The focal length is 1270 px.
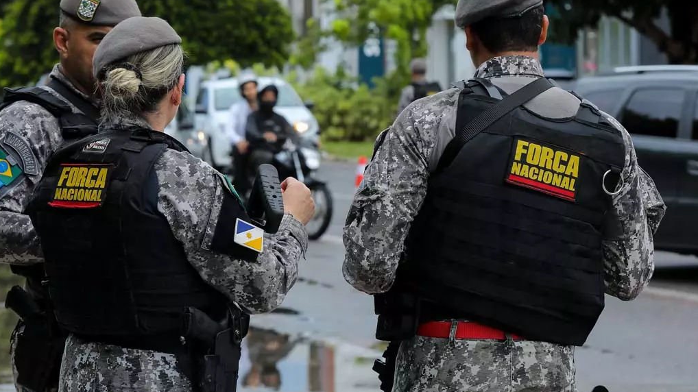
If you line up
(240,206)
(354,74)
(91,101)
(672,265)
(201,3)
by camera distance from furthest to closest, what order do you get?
(354,74) → (201,3) → (672,265) → (91,101) → (240,206)

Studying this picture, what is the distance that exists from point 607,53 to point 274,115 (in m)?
18.3

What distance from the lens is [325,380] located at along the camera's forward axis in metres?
7.01

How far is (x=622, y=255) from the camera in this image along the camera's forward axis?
10.8 ft

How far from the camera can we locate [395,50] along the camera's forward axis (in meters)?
30.4

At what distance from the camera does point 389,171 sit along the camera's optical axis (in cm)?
313

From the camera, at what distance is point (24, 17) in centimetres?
2857

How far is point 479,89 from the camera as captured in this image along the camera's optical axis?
3203 millimetres

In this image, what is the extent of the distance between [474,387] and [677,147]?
7.50 meters

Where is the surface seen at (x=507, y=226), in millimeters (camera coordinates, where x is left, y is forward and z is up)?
(-393, 3144, -76)

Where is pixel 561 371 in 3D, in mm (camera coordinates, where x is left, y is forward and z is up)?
(-537, 3202, -441)

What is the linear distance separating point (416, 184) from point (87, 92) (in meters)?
1.33

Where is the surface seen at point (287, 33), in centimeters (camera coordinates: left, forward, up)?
(141, 2920, 374)

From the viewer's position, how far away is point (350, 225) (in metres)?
3.19

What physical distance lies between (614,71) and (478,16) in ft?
27.4

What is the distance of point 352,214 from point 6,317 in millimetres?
6343

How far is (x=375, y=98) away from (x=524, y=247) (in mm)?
26625

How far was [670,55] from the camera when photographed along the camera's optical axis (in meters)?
21.7

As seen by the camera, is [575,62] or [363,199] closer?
[363,199]

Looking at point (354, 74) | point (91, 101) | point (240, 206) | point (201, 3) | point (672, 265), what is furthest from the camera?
point (354, 74)

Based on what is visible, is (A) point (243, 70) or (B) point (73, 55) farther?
(A) point (243, 70)

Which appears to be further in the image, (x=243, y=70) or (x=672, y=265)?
(x=243, y=70)

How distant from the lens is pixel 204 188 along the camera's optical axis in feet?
10.1
